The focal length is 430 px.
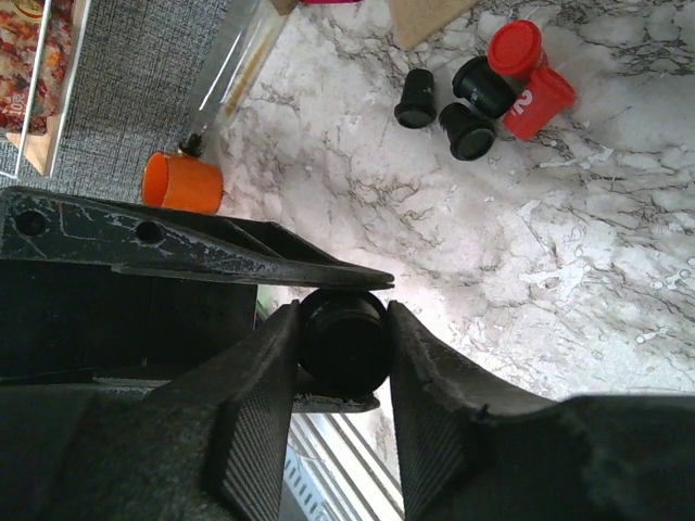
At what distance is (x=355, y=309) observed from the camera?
4.79 inches

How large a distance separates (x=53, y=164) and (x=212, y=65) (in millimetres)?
250

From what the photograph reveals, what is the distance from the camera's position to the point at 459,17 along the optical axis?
1.193 ft

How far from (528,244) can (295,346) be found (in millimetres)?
237

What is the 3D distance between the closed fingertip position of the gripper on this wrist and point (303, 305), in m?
0.011

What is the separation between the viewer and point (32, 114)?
46.7 centimetres

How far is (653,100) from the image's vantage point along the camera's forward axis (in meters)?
0.266

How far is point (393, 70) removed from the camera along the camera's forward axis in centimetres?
41.0

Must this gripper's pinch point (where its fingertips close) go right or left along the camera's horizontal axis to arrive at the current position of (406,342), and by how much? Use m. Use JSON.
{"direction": "right", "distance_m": 0.020}

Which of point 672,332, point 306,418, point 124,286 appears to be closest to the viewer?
point 124,286

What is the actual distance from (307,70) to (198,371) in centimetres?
48.0

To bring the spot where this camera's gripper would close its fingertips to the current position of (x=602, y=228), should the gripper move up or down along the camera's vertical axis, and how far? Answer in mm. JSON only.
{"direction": "up", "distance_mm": 41}

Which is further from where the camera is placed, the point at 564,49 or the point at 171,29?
the point at 171,29

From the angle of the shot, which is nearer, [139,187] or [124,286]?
[124,286]

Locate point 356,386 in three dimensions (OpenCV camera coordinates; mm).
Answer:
(2, 35, 122)

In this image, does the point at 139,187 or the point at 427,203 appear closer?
the point at 427,203

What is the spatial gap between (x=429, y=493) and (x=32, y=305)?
5.34 inches

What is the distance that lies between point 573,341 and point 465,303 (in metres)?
0.085

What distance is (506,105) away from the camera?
0.313 meters

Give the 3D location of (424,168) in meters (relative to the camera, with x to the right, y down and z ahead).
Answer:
(0.066, -0.084, 0.381)

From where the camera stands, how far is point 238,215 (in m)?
0.586

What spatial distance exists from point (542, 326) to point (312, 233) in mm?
262

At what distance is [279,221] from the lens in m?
0.521

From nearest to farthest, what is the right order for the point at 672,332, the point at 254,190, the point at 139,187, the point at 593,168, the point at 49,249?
the point at 49,249 < the point at 672,332 < the point at 593,168 < the point at 254,190 < the point at 139,187

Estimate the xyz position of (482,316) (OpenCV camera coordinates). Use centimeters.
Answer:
(10.5, 4.2, 33.6)

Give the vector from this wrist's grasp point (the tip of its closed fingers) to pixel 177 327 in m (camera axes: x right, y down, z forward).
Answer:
(-0.064, 0.008, 0.023)

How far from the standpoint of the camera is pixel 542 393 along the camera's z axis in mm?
303
